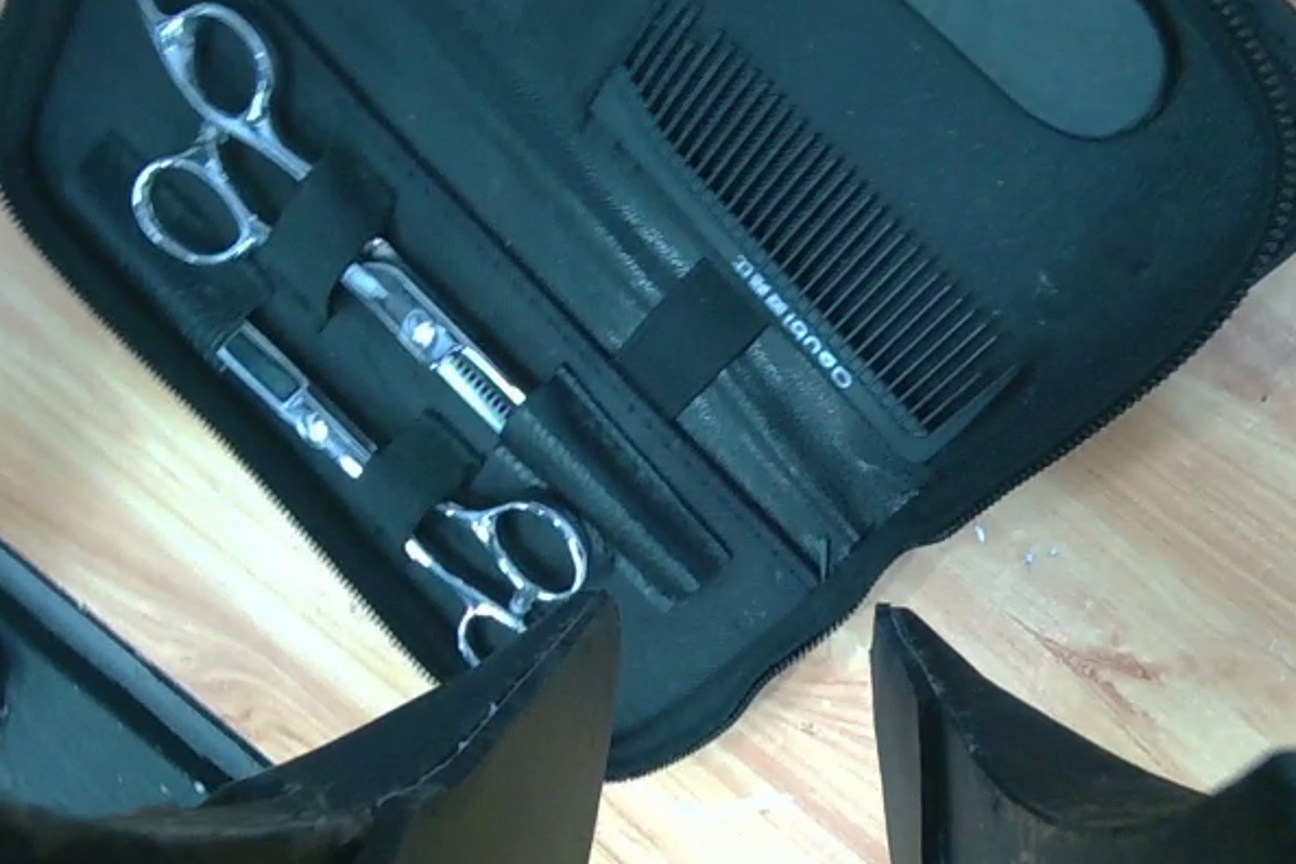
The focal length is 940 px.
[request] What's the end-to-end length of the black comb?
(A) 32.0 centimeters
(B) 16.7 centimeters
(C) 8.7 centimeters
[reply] C
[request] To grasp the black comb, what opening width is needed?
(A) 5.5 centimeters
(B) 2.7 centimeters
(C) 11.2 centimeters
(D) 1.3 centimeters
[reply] B
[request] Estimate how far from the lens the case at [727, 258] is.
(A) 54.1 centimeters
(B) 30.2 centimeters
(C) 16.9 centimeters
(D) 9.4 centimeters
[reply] C
